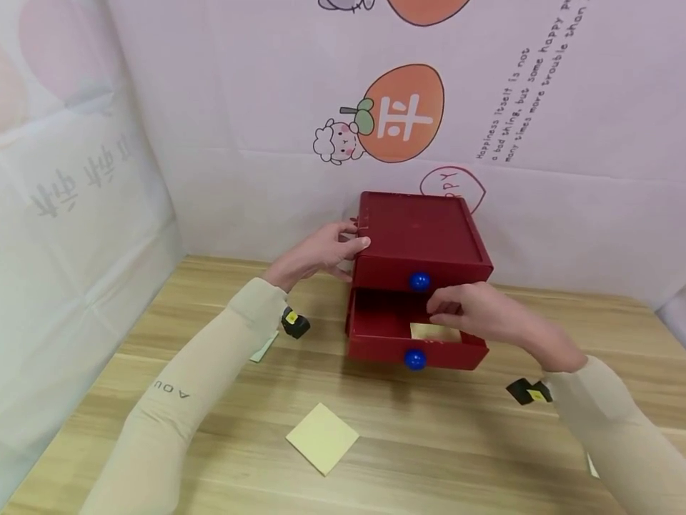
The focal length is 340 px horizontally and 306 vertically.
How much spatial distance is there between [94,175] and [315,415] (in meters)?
0.51

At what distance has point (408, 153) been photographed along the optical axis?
580 millimetres

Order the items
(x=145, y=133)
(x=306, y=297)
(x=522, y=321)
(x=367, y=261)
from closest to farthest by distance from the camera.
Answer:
(x=522, y=321), (x=367, y=261), (x=145, y=133), (x=306, y=297)

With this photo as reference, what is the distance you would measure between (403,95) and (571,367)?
1.425ft

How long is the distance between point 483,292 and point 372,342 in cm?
16.6

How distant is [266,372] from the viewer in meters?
0.56

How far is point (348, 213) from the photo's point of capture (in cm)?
67.2

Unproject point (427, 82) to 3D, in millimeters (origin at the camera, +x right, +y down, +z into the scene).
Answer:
(118, -275, 496)

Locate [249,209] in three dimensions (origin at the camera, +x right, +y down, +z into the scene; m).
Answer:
(-0.189, -0.108, 0.671)

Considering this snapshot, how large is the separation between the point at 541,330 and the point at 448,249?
6.73 inches

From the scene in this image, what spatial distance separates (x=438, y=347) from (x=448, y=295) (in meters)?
0.09

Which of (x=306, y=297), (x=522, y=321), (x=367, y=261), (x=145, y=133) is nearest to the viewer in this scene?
(x=522, y=321)

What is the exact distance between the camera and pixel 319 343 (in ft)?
2.04

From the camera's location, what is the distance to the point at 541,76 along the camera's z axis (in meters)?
0.48

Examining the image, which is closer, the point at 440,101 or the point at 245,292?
the point at 245,292

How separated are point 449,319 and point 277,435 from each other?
11.95 inches

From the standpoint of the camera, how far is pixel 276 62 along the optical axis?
1.545 ft

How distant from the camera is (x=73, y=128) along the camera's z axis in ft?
1.34

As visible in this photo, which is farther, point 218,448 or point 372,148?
point 372,148

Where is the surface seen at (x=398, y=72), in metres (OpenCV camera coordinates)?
(0.077, -0.288, 0.487)

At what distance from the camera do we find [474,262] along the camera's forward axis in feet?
1.62

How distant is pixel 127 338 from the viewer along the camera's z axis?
59.4cm
